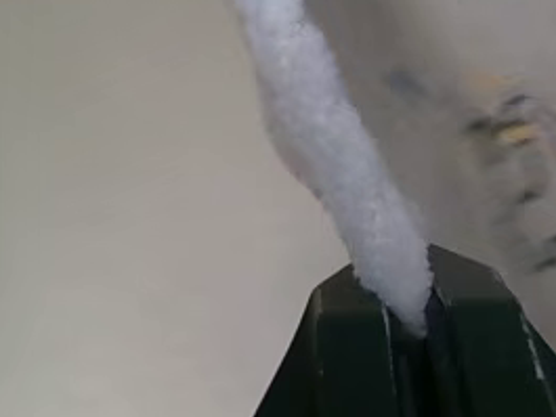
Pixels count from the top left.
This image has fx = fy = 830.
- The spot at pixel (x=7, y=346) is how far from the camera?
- The spot at pixel (x=7, y=346) sits about 0.183m away.
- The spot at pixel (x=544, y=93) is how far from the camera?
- The spot at pixel (x=544, y=93) sits about 0.219m away.
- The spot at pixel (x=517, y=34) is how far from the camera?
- The spot at pixel (x=517, y=34) sits about 0.224m away.
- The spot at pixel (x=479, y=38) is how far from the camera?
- The spot at pixel (x=479, y=38) sits about 0.223m away.
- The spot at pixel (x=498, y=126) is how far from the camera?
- The spot at pixel (x=498, y=126) sits about 0.214m away.
